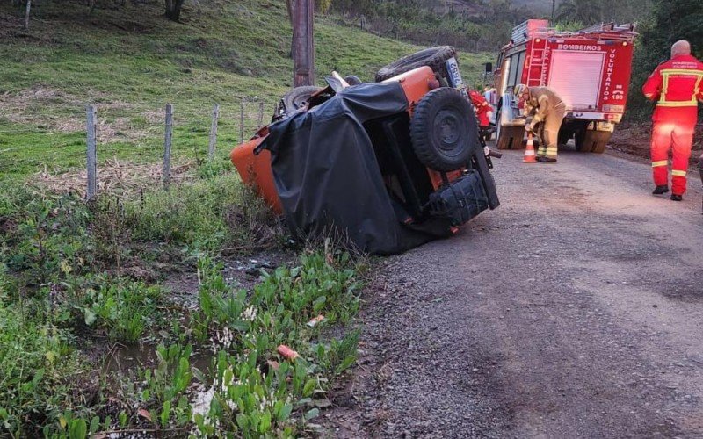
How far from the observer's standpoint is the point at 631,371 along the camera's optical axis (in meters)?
3.33

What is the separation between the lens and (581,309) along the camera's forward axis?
13.6ft

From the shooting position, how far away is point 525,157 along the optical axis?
11758 millimetres

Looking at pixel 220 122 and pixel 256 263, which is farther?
pixel 220 122

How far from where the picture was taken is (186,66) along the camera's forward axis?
2677 centimetres

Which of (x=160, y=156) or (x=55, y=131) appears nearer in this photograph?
(x=160, y=156)

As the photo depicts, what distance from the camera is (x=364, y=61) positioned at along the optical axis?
34625 mm

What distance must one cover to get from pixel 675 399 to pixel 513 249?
2593mm

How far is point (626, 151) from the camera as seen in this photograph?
14.9m

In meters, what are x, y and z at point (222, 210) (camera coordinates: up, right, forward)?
(0.10, -1.41, 6.91)

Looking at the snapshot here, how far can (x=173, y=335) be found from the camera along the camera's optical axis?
4.39 meters

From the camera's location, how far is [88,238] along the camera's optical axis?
580 cm

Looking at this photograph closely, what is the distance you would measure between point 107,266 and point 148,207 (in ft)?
4.66

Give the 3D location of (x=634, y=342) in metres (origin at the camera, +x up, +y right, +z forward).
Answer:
(-0.71, 1.62, 3.63)

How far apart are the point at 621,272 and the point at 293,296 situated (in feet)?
8.17

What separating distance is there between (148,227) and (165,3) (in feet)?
107

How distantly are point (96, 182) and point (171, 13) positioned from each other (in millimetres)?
29860

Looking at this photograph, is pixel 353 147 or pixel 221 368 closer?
pixel 221 368

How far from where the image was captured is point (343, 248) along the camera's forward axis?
579 centimetres

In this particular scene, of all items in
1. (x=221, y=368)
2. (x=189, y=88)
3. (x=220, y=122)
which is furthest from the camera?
(x=189, y=88)

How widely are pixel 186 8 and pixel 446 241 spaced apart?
36.9 m

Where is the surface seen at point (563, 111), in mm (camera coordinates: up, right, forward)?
(2019, 3981, 11844)

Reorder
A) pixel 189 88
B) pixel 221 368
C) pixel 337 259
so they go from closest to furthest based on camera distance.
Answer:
pixel 221 368 → pixel 337 259 → pixel 189 88
